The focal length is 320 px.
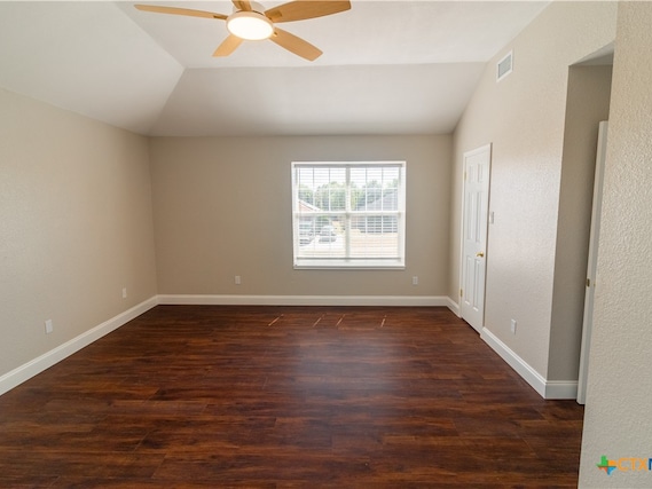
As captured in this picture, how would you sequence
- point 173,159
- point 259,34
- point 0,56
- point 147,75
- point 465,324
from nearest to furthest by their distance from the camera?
point 259,34, point 0,56, point 147,75, point 465,324, point 173,159

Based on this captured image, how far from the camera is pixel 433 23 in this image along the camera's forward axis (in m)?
2.65

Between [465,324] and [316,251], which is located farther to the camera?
[316,251]

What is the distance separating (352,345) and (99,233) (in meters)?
3.15

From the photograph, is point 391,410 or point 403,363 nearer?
point 391,410

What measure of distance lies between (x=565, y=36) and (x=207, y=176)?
4208mm

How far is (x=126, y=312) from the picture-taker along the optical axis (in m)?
4.19

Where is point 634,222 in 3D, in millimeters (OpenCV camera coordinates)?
(818, -58, 849)

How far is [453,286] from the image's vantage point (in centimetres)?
449

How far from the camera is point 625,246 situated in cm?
88

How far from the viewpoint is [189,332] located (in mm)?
3835

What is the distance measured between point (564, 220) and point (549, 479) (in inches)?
64.5

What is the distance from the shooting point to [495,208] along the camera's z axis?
319 centimetres

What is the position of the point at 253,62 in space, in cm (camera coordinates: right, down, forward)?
(-76, -191, 338)

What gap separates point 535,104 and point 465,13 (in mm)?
900

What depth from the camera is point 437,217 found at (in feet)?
15.0

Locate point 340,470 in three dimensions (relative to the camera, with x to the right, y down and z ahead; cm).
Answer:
(8, 128, 182)

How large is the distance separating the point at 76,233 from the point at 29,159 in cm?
83

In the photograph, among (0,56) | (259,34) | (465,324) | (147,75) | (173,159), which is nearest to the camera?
(259,34)

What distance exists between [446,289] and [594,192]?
2652mm

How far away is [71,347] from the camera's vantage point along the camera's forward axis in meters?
3.28

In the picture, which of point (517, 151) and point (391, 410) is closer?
point (391, 410)

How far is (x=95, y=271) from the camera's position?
366cm
